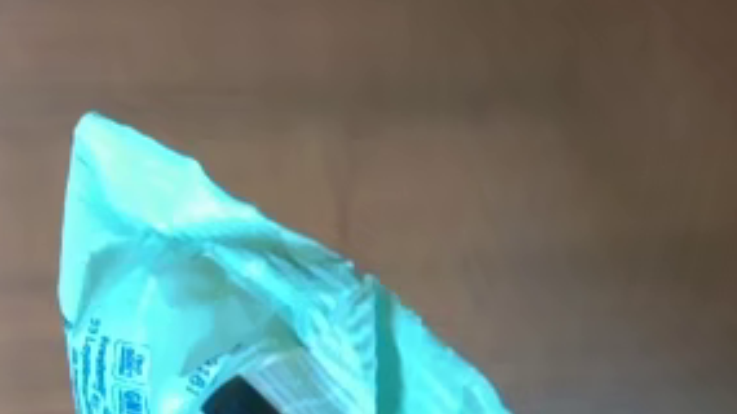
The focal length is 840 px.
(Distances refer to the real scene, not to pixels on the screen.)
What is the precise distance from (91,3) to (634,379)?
24.2 cm

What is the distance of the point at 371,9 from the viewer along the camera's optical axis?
0.973 feet

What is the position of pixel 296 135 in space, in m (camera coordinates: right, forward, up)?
(-0.026, 0.293, 0.024)

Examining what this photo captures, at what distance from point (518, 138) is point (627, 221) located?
0.05 metres

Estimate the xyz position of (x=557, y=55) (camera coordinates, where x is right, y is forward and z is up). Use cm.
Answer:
(6.7, 31.4, 5.4)

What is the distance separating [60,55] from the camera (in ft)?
0.89

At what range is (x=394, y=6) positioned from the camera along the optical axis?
0.30 m

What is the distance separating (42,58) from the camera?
0.889ft

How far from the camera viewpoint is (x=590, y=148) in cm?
32.0

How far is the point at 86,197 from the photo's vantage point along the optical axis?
11.6cm

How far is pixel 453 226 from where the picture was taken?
30.9 centimetres

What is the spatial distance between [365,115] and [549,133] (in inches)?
2.71

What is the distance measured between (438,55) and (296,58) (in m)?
0.05

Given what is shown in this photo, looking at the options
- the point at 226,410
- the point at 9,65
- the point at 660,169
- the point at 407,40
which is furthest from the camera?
the point at 660,169

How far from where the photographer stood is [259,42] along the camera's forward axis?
28.8 centimetres

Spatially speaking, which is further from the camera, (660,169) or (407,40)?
(660,169)

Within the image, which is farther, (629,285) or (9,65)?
(629,285)

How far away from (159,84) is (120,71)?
0.01 m

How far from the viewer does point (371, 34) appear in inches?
11.70

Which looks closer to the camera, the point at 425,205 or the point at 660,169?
the point at 425,205

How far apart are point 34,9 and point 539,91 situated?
177 millimetres

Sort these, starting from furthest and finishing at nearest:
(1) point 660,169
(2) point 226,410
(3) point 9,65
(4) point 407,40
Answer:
(1) point 660,169
(4) point 407,40
(3) point 9,65
(2) point 226,410

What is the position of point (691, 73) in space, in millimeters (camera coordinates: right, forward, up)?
(119, 327, 49)
